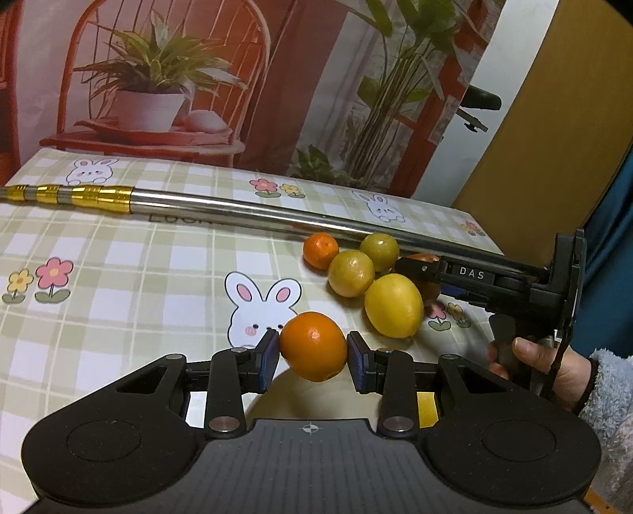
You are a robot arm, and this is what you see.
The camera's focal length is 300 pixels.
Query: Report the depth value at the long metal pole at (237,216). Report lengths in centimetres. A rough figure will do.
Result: 31 centimetres.
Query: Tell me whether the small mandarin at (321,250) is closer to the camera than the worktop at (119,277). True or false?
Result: False.
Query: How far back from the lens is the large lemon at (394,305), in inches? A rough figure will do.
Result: 10 inches.
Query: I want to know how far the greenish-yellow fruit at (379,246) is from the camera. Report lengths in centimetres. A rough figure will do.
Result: 32 centimetres.
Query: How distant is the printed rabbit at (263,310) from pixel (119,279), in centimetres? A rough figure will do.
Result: 13 centimetres.
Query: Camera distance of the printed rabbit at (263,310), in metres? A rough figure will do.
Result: 0.25 metres.
